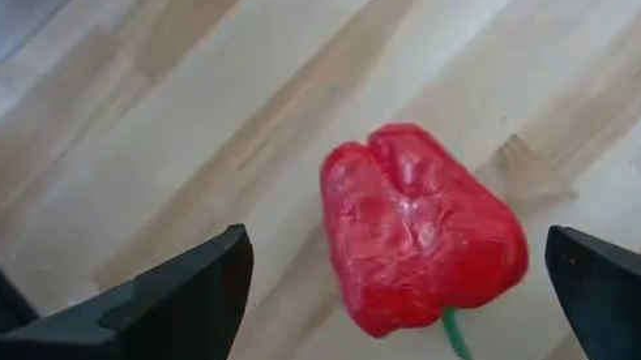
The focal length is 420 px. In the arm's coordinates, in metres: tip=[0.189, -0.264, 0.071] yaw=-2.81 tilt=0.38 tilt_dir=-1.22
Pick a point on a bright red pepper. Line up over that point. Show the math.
Bright red pepper: at (419, 244)
Going straight down, the gripper lands at: (397, 234)
Gap right in the image ~ 0.006 m
Gap up in the image ~ -0.003 m
Image right, in the arm's axes = (cos(yaw), sin(yaw)) = (cos(-2.81), sin(-2.81)) = (-0.946, -0.326)
Image up, in the arm's axes = (-sin(yaw), cos(yaw)) = (0.326, -0.946)
Move = gap right * image right + gap up * image up = 0.006 * (-0.946, -0.326) + (-0.003) * (0.326, -0.946) = (-0.007, 0.001) m
Goal = tip + move = (0.189, -0.264) + (-0.007, 0.001) = (0.182, -0.263) m
Length of the move = sqrt((-0.007)**2 + 0.001**2) = 0.007 m
Lined up before the move (within 0.02 m)? 0.007 < 0.02, so yes
